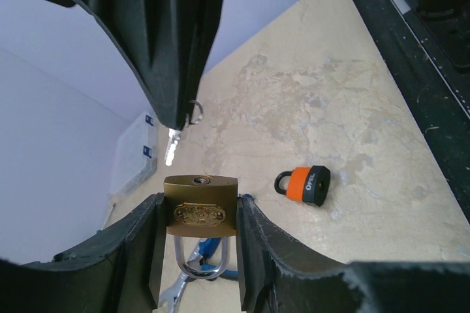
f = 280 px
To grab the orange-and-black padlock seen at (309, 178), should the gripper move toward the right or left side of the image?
right

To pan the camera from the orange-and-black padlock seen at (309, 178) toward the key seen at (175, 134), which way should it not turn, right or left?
right

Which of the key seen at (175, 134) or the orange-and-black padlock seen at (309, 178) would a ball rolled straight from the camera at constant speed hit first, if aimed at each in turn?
the key

